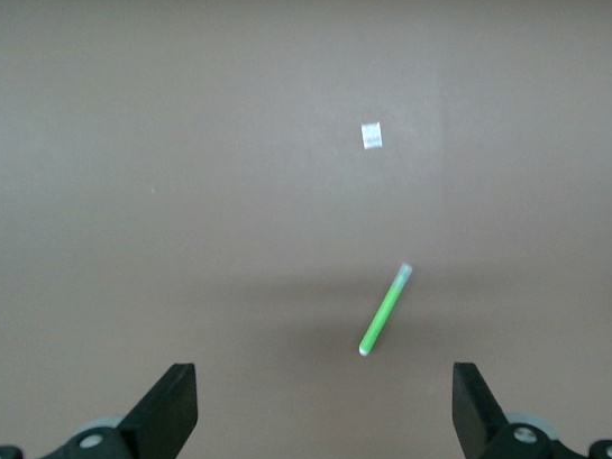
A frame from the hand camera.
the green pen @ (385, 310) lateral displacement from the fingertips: Right: 53mm
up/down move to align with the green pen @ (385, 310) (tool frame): Down: 107mm
